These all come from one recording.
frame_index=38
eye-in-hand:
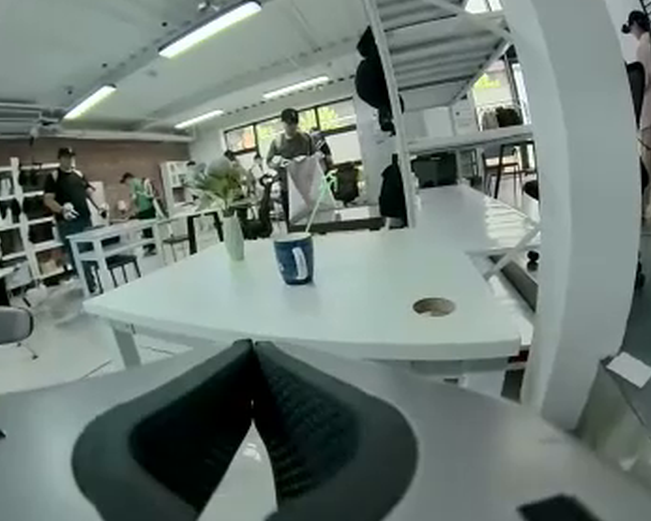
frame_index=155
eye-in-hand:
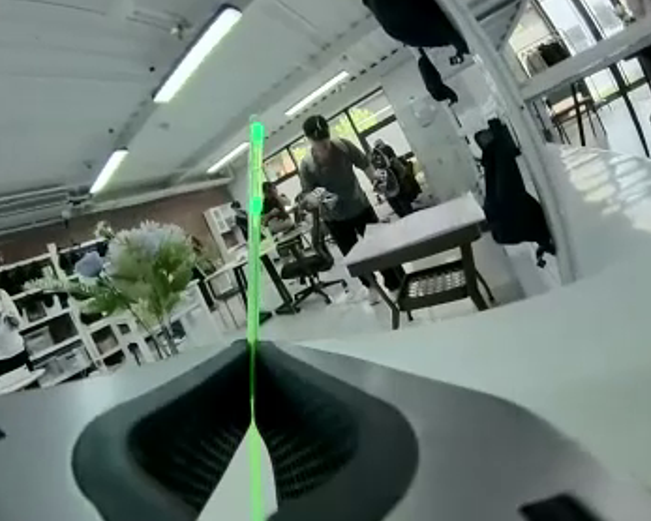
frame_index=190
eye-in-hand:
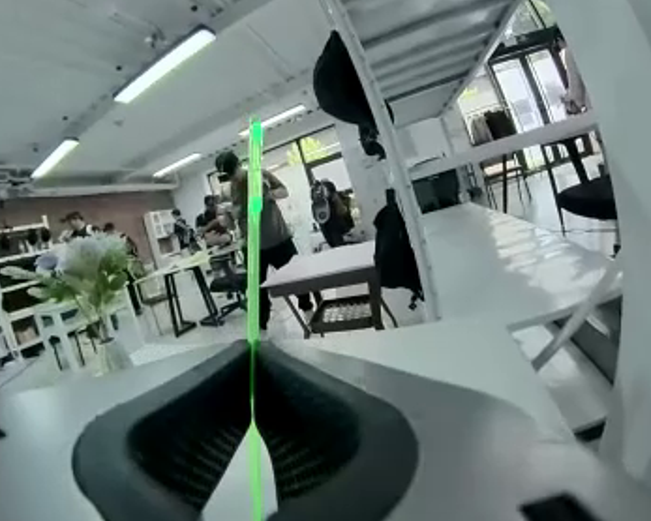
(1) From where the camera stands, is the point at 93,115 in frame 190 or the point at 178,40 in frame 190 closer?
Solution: point at 178,40 in frame 190
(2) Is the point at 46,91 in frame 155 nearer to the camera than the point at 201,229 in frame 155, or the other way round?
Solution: point at 46,91 in frame 155
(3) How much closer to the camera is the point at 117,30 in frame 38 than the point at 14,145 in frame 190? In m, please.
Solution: 0.31
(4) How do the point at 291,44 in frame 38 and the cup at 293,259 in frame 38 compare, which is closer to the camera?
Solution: cup at 293,259 in frame 38
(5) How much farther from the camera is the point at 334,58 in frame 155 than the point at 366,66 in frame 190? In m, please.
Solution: 3.17
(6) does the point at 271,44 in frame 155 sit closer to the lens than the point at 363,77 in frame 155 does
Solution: yep
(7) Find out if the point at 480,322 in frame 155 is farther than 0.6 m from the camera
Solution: nope
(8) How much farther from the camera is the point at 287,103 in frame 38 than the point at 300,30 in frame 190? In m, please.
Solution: 2.29
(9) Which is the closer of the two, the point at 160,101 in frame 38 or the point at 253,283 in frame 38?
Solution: point at 253,283 in frame 38
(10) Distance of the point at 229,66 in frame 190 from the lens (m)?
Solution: 2.98
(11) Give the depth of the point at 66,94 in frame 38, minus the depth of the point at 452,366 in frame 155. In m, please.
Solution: 2.45
